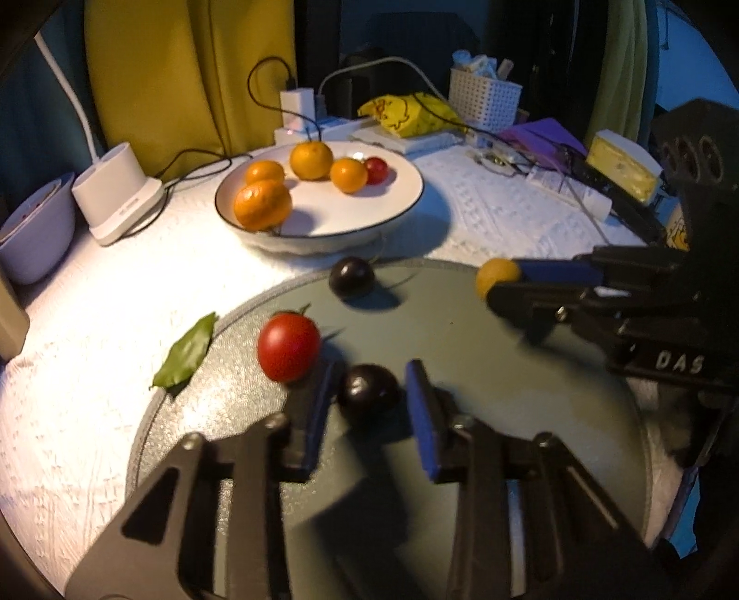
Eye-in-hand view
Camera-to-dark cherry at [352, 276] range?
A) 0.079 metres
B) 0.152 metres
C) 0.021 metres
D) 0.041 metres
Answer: B)
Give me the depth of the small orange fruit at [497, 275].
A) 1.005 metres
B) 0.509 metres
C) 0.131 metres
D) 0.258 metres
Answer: C)
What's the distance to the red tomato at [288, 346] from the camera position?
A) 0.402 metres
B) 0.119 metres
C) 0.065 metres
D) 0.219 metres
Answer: B)
